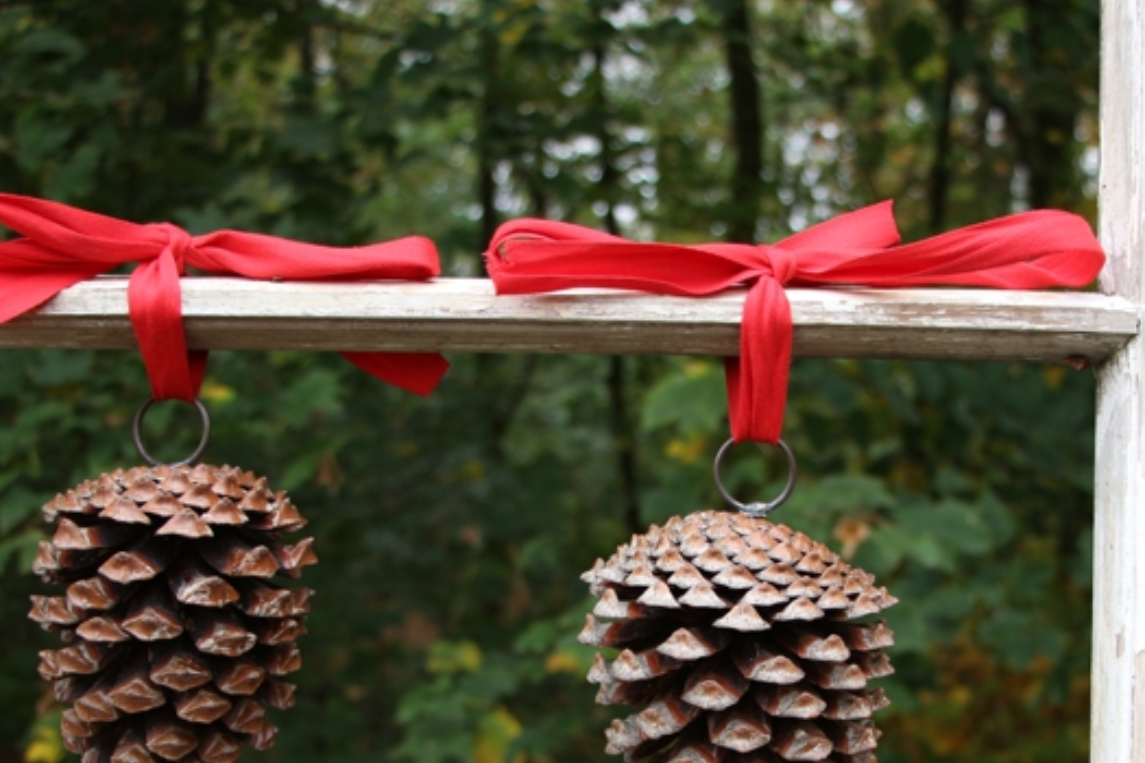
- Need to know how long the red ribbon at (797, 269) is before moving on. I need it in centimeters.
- 19.6 centimetres
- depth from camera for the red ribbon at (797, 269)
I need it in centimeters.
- 59.4 centimetres
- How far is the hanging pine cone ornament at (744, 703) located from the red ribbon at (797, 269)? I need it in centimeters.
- 14.2 centimetres
